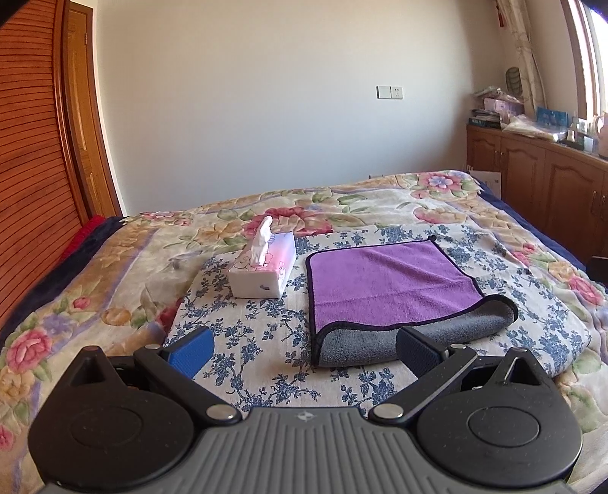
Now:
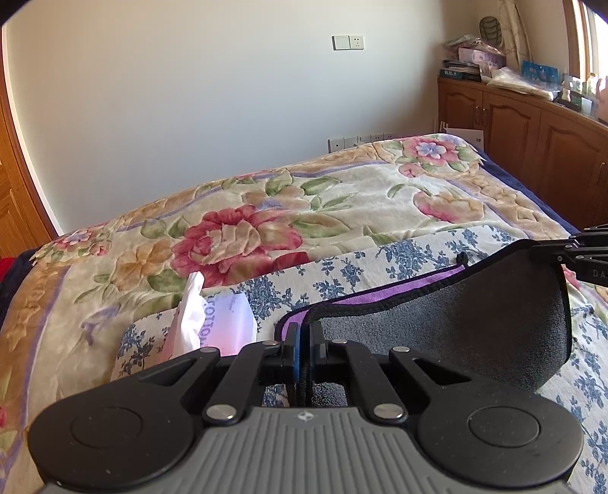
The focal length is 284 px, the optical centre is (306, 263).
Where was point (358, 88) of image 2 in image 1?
[396, 132]
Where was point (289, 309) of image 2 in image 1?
[316, 251]
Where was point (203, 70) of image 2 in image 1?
[269, 105]
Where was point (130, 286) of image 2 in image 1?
[210, 243]
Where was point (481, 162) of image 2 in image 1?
[479, 191]
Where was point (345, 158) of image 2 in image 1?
[373, 184]
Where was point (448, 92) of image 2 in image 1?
[474, 139]
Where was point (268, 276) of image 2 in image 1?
[307, 237]
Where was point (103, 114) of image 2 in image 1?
[182, 129]
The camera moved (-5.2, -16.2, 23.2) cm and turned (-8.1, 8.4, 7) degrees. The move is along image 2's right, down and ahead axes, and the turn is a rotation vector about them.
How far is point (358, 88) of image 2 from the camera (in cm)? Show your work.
Same point in image 1: (396, 132)
Lens distortion: too large to triangulate
Depth by eye ≈ 127.6 cm
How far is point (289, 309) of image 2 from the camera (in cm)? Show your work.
Same point in image 1: (316, 251)
Lens distortion: small
Without the rotation = (316, 251) rotated by (8.1, -8.4, -7) degrees = (270, 212)
Disparity in y = 212 - 309 = -97 px
Pixels from centre = 212 - 263 = -51 px
Depth = (focal length × move down - pixels from centre × move ahead) / disparity = (284 × (-16.2) - (-51) × 23.2) / (-97) = (-4600.8 - (-1183.2)) / (-97) = -3417.6 / (-97) = 35.2 cm
